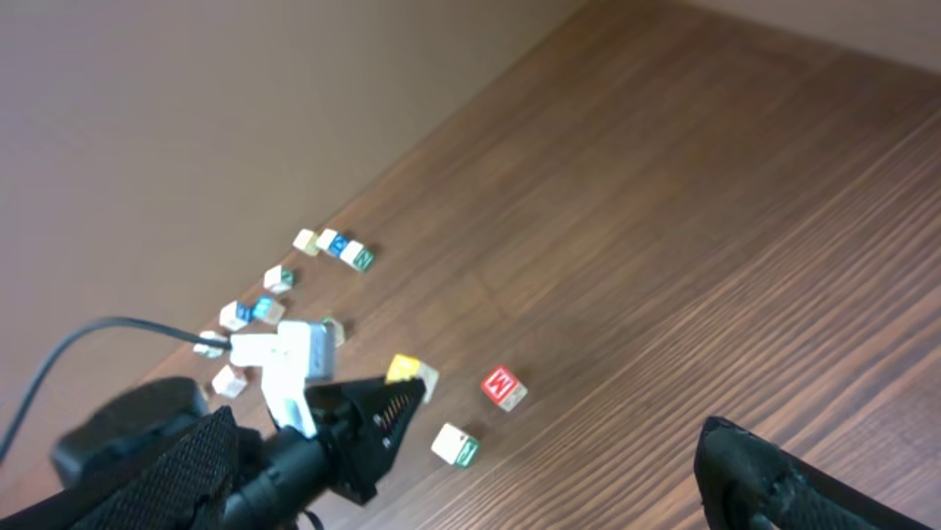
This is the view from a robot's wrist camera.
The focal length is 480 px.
The red-printed cube at 502,384 closer than 0.2 m to the fingertips? Yes or no? -> No
